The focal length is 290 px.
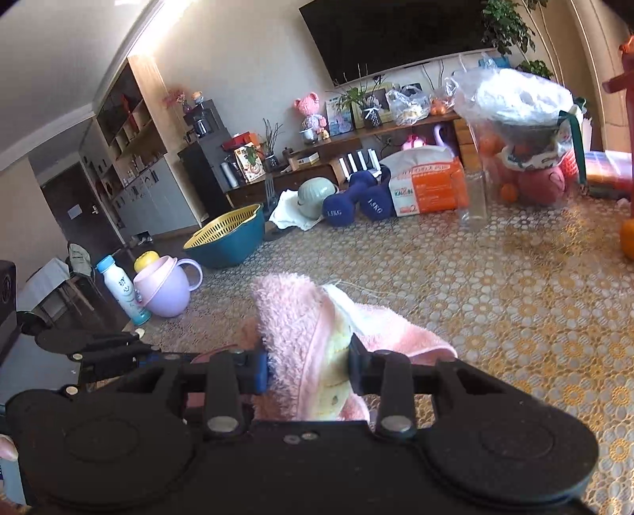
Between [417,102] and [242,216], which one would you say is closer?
[242,216]

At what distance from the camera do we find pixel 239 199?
257.5 centimetres

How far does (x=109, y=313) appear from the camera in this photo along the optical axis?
7.772ft

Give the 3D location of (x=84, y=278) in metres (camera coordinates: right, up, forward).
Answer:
(-2.717, -0.099, 2.778)

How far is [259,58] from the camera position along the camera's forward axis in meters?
1.910

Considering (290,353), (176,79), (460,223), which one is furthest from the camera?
(176,79)

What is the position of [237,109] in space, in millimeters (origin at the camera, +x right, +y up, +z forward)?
(-668, 1456, 2347)

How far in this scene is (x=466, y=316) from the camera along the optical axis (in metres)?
0.263

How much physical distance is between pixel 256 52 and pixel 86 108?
3.213 metres

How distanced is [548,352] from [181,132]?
134.04 inches

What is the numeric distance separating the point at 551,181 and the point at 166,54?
3485 mm

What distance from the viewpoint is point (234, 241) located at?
21.95 inches

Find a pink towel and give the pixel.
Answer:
(293, 329)

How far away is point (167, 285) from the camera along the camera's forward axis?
0.473 meters

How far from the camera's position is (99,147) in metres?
3.533

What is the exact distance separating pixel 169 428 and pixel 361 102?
2060mm

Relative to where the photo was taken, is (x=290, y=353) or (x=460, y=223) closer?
(x=290, y=353)

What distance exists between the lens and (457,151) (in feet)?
4.645
